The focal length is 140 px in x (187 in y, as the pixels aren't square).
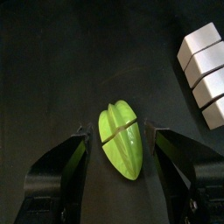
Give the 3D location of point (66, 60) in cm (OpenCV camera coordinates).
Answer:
(-7.7, -6.7, 23.4)

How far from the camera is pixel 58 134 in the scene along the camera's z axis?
206 millimetres

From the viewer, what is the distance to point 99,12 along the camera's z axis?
24.3 cm

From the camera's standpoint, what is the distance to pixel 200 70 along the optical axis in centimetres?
15.3

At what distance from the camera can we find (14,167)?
0.686ft

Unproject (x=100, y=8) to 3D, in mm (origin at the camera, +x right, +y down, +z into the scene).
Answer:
(-21, -140, 245)

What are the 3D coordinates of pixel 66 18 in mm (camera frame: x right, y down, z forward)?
(-85, -133, 257)

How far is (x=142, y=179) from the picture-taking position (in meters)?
0.169

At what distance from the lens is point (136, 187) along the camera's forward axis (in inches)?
6.64

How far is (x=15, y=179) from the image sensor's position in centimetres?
20.4

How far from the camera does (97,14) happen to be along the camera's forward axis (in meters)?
0.243

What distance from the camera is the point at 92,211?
0.567ft
